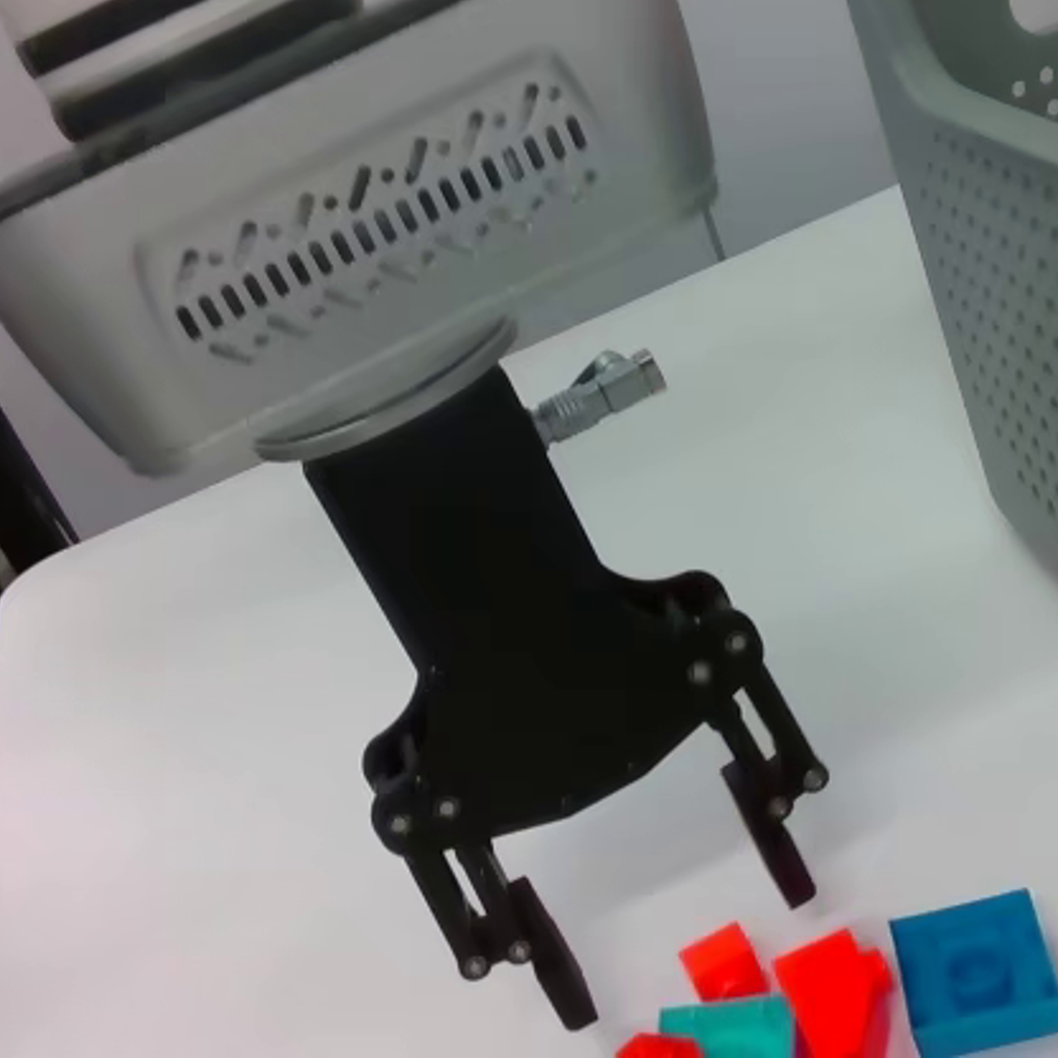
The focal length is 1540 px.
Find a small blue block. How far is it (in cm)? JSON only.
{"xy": [977, 975], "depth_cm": 32.2}
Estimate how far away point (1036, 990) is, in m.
0.31
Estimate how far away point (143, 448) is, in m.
0.25
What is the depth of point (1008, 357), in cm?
38.9
